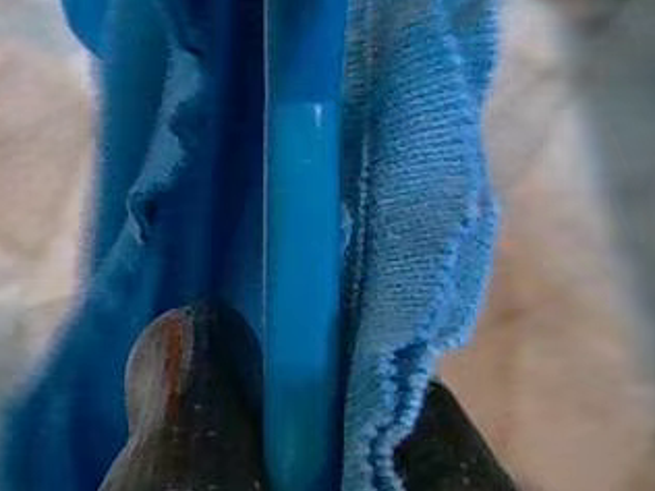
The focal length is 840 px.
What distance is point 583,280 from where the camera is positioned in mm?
850

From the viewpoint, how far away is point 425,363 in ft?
0.218

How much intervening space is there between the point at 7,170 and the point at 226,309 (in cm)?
75.9

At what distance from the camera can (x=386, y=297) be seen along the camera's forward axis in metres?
0.069

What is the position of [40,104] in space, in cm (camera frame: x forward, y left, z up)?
(81.7, 28.5, 14.0)

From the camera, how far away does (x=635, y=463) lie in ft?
2.650

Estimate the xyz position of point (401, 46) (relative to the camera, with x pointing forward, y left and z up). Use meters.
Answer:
(0.085, -0.007, 0.019)

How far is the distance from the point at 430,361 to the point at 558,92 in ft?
2.916

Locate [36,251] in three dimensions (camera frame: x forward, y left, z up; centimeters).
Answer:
(75.6, 27.2, -0.5)

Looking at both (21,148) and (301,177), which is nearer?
(301,177)

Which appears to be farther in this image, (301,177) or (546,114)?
(546,114)

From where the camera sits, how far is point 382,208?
0.074 m

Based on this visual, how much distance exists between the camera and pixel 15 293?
2.420 ft

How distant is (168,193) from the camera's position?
0.114 meters

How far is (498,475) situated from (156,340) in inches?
1.49

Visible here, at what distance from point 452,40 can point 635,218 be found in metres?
0.845

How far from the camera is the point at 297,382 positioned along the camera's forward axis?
0.068 meters

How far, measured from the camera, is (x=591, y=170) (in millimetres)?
888

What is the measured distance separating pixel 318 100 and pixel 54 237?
730mm

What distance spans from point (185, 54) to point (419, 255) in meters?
0.056

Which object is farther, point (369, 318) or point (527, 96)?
point (527, 96)
